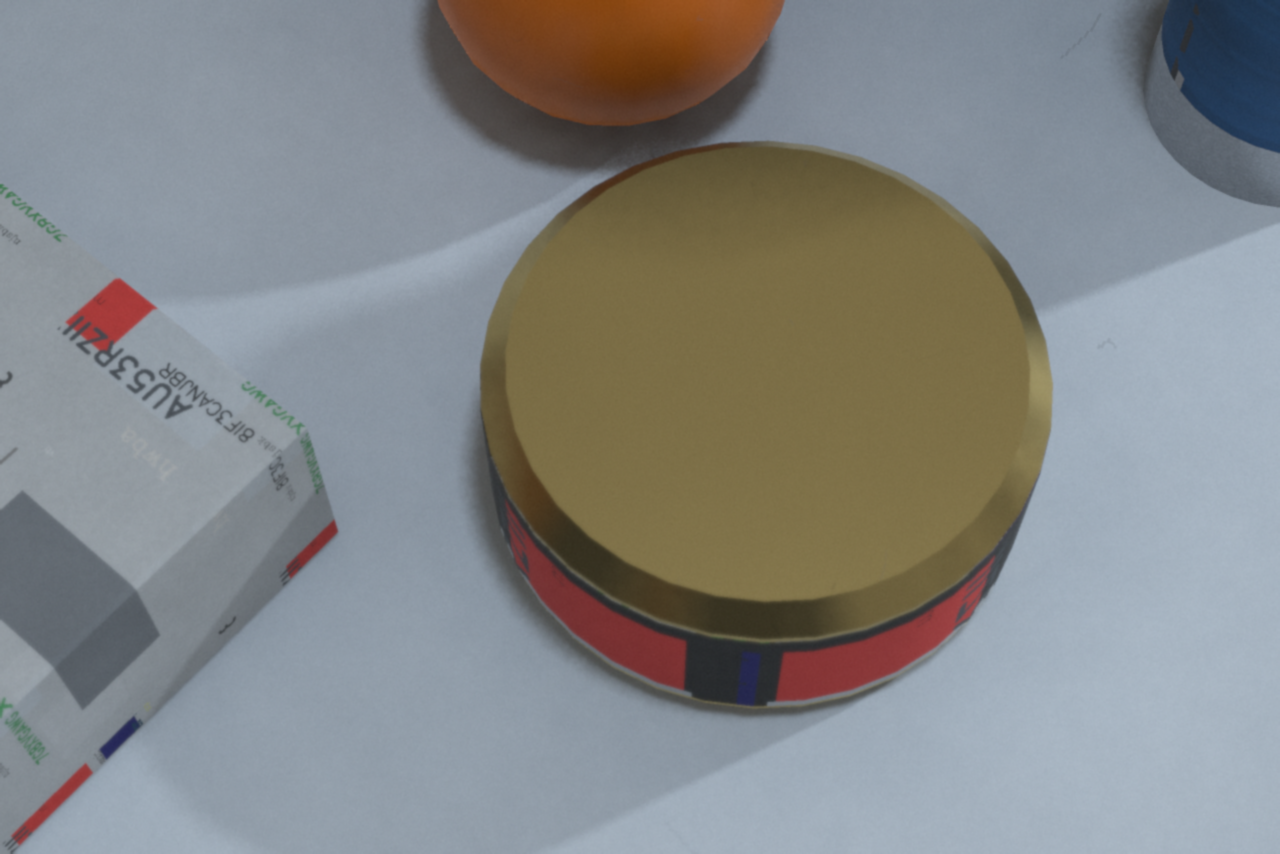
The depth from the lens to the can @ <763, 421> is 297 mm.
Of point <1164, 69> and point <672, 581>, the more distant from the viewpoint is point <1164, 69>.
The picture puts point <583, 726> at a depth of 312 mm.
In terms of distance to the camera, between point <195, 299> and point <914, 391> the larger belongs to point <195, 299>.
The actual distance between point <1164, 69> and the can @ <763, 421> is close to 111 mm.
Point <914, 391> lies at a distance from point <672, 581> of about 47 mm.
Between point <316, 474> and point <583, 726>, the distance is 55 mm.
